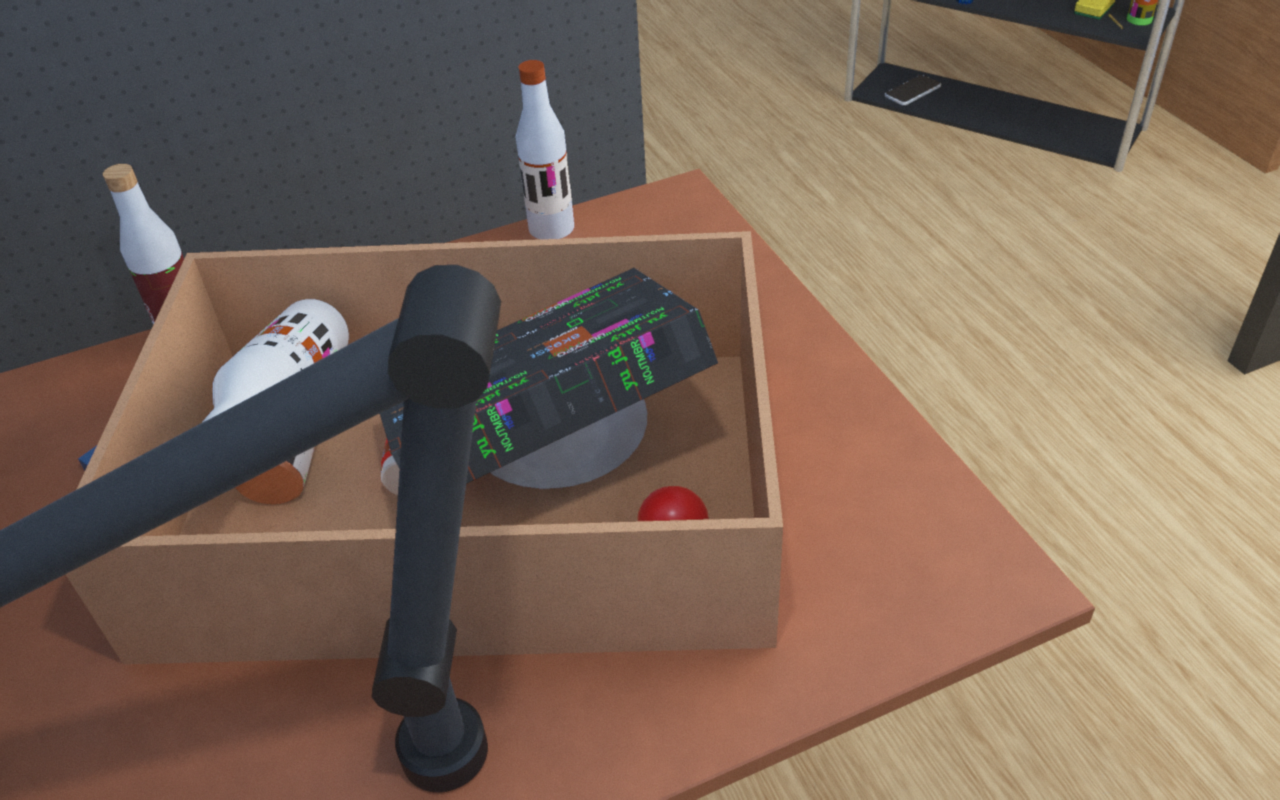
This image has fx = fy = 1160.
Depth to pixel <547, 70>, please. Write numbers in words. -> one hundred sixty-seven centimetres
Tell me the distance between the camera and the box at <578, 367>. Write numbers in words. -> one hundred one centimetres
Which object, pixel <977, 582> or the bottle at <144, 240>, has more distance to the camera? -> the bottle at <144, 240>
Could you figure out which of pixel <283, 505> and pixel <1173, 499> is farther away? -> pixel <1173, 499>
Relative to the camera, is pixel <1016, 334> nearer than pixel <86, 402>? (Y/N) -> N
